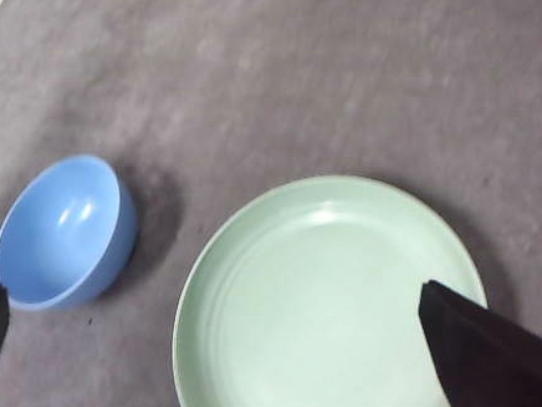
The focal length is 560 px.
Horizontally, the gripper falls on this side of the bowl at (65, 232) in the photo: right
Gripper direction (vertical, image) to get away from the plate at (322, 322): up.
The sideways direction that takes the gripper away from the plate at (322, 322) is left.
